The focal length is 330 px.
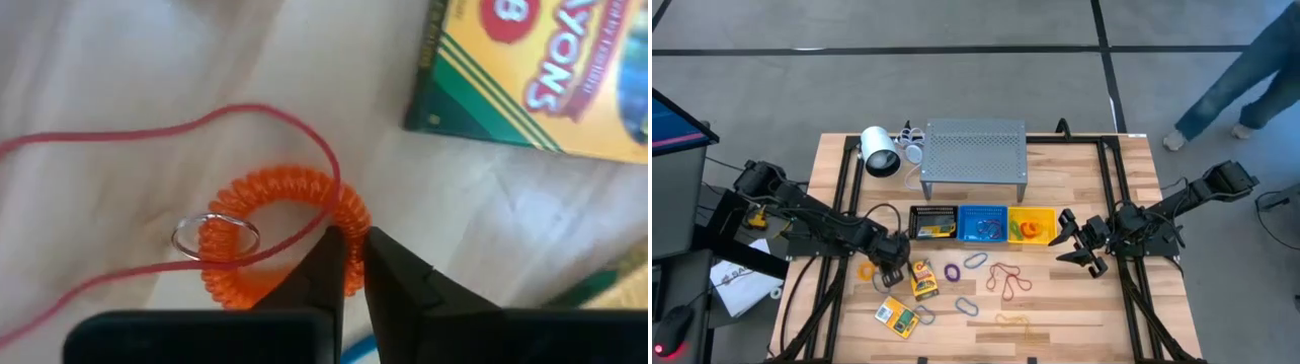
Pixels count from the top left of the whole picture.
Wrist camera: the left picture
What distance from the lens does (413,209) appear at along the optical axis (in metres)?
0.107

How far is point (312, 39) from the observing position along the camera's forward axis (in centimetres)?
8.5

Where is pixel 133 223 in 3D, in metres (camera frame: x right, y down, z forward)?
(-0.054, 0.011, 0.091)

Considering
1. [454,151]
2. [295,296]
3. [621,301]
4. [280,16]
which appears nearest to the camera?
[295,296]

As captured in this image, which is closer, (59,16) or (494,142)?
(59,16)

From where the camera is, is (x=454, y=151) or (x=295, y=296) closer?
(x=295, y=296)

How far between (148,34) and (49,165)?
4.2 cm

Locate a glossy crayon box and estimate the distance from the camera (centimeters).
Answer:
(548, 75), 8.9 centimeters

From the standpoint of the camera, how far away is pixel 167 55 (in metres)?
0.079

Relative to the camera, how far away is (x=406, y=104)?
0.312 ft

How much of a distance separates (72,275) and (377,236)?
88 mm

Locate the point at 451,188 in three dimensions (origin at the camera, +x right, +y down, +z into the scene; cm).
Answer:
(4.1, 0.1, 10.8)

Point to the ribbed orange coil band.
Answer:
[273, 238]

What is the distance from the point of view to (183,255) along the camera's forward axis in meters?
0.096

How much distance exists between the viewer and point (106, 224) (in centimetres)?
8.9

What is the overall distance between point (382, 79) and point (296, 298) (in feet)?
0.207

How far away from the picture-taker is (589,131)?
0.322 ft

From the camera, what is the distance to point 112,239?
9.1cm
